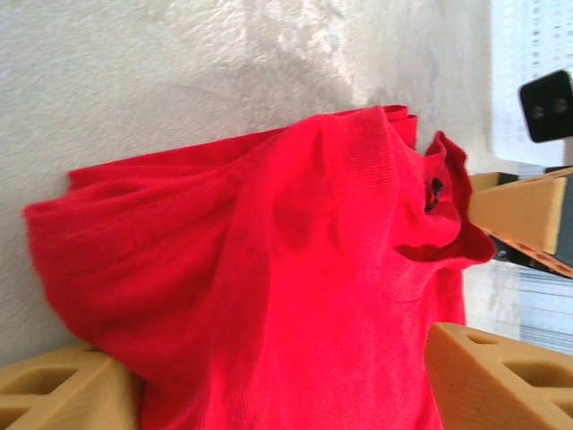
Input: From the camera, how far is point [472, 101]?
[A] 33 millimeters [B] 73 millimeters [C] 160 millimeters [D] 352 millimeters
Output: [D]
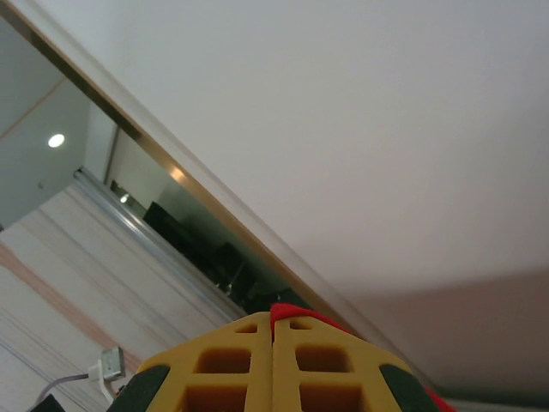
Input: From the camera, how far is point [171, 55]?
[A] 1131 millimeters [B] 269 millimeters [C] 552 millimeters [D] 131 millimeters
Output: [C]
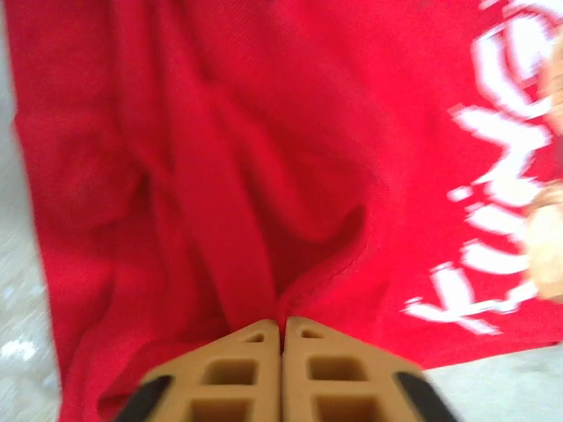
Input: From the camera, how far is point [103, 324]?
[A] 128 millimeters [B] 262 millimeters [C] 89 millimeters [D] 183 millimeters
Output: [A]
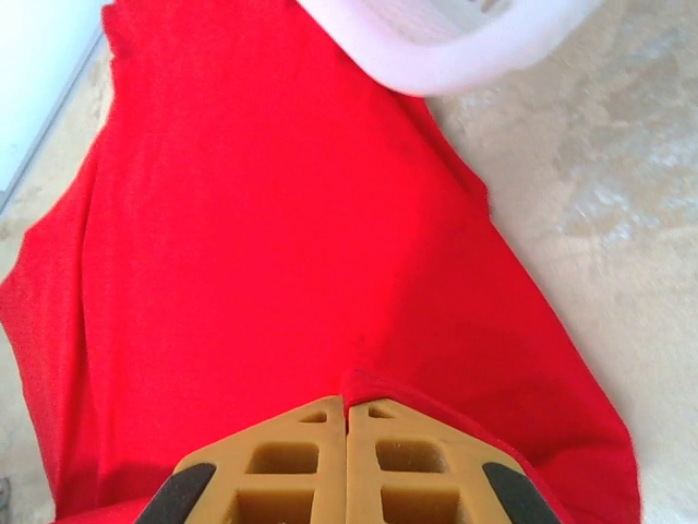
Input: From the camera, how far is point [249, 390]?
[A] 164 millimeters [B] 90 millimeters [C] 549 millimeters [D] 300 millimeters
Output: [D]
